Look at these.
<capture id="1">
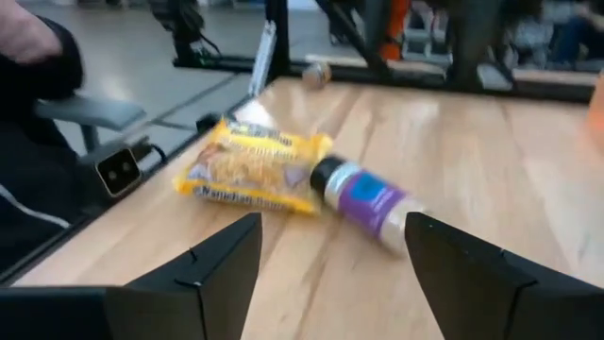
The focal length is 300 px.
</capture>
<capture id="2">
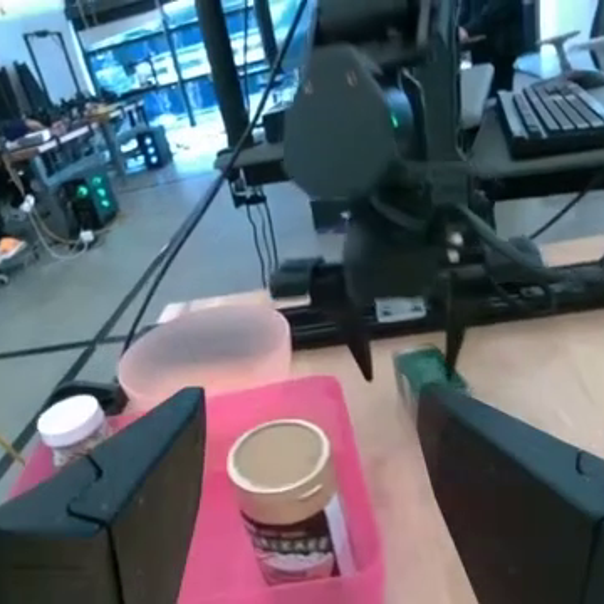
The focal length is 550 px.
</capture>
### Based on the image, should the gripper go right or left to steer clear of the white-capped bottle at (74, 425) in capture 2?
right

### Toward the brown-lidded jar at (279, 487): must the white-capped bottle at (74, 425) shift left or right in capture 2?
right

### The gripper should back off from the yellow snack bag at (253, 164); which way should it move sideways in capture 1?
right

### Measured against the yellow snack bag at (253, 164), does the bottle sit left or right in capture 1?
right

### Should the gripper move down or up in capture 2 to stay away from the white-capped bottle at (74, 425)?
up

